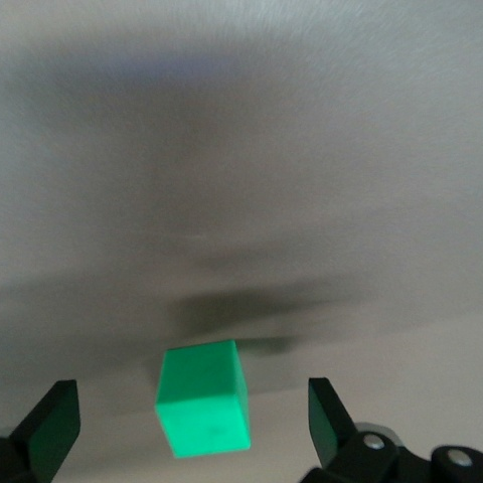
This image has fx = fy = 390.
Input: How far apart sideways are the gripper tips and the green cube, and in what direction? Reply in plain English.
Output: 0.4 centimeters to the right to line up with the green cube.
Input: Tell me the distance between the camera and the green cube. Reply in plain English.
Output: Looks like 16.0 centimeters.
